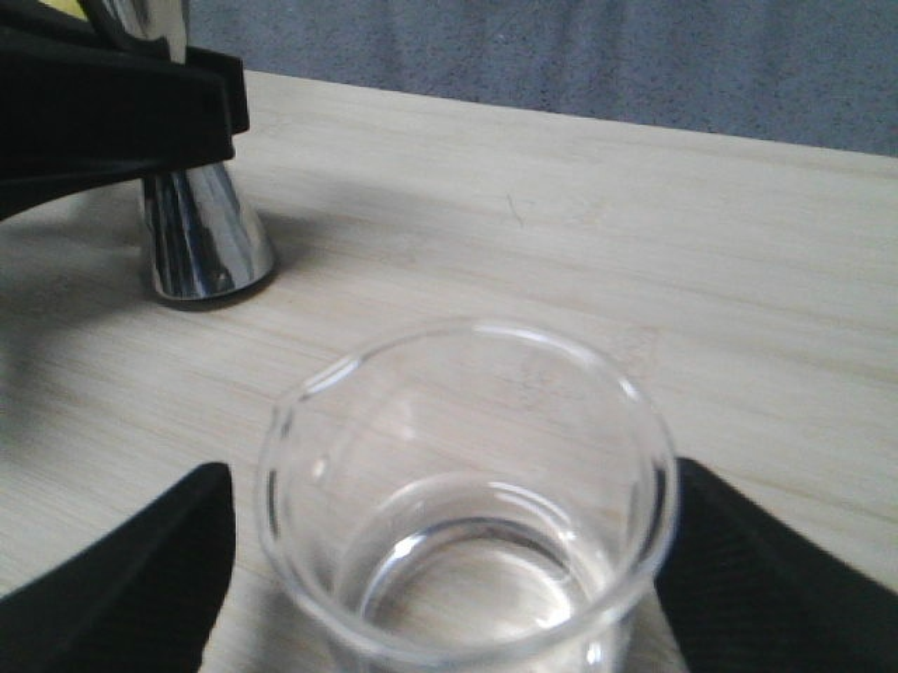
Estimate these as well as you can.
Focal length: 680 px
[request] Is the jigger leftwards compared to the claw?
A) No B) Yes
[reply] B
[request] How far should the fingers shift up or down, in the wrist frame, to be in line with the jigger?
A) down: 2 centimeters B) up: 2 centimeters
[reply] B
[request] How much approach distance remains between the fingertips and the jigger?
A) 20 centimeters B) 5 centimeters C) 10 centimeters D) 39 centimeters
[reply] C
